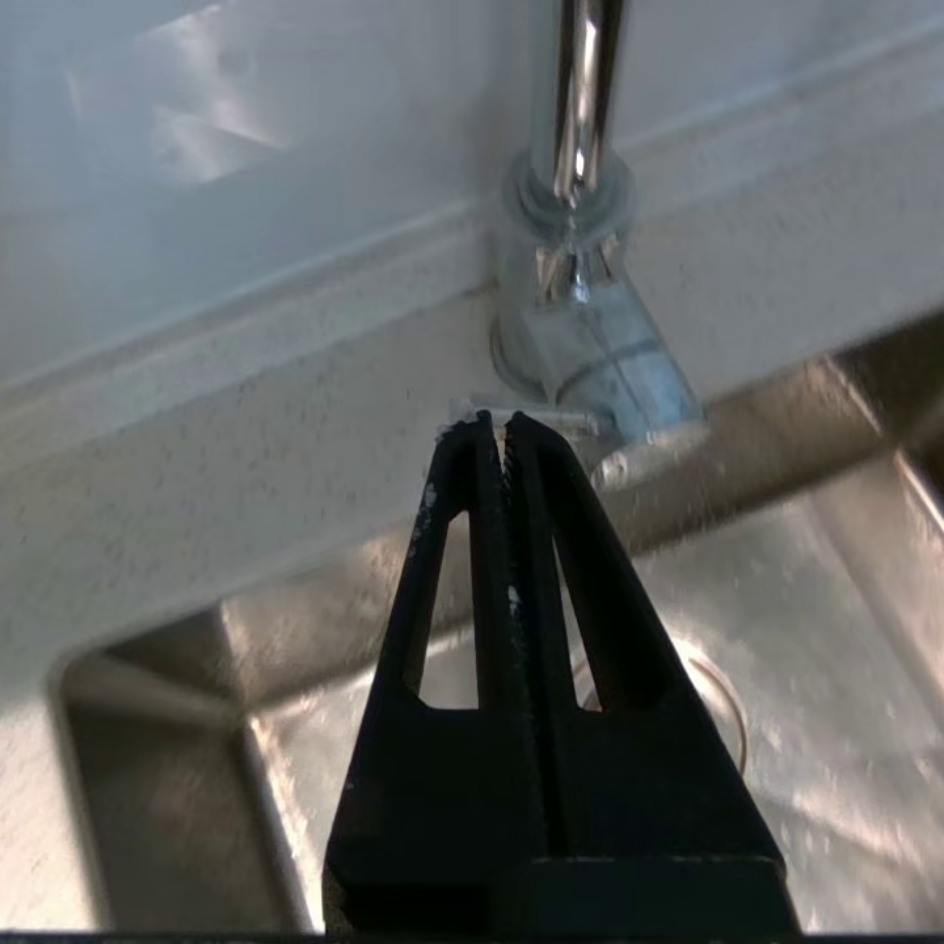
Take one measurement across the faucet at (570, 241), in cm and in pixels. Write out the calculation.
Actual span ≈ 12.9 cm
Edge pixels: (536, 66), (612, 454)
Span in the image = √((612 − 536)² + (454 − 66)²) = 395 px
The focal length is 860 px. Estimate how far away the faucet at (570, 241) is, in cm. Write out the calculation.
Distance from the camera = focal length × actual span ÷ span in the image = 860 × 12.9 ÷ 395 = 28.1 cm
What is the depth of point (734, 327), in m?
0.39
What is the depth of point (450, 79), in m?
0.30
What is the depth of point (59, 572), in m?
0.38
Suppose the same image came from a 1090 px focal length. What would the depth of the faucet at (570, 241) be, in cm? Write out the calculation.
Distance from the camera = focal length × actual span ÷ span in the image = 1090 × 12.9 ÷ 395 = 35.6 cm
